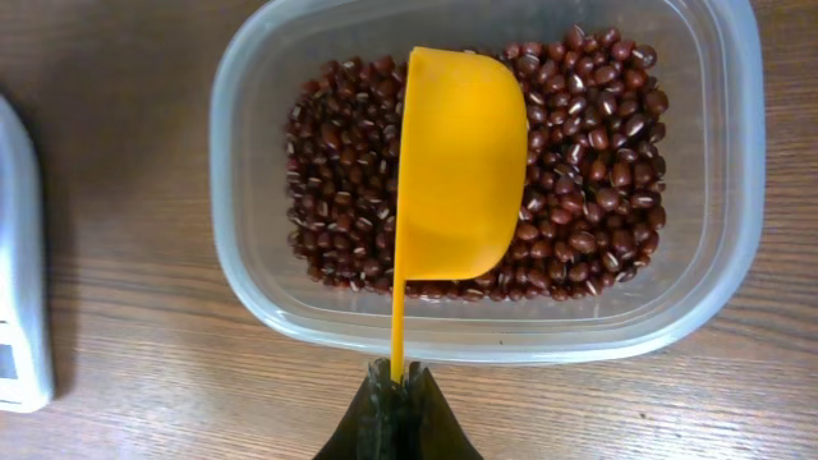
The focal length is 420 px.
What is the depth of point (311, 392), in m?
0.22
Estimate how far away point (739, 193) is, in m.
0.10
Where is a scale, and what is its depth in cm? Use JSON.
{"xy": [27, 381], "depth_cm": 25.9}
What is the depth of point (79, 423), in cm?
26.9
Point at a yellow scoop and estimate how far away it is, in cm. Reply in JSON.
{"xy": [464, 141], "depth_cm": 10.3}
